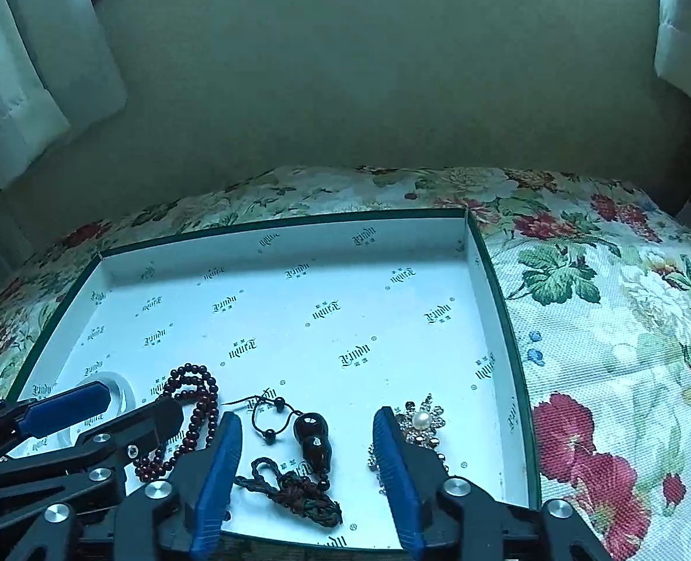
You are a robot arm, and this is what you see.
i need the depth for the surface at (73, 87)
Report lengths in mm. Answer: 302 millimetres
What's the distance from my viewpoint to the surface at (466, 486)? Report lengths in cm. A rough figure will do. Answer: 7 centimetres
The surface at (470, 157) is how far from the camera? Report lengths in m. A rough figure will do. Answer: 0.46 metres
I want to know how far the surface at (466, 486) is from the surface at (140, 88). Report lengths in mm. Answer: 555 millimetres
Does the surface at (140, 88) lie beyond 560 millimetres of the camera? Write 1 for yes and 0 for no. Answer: 0
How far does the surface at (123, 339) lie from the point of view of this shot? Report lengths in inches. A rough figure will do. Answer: 9 inches
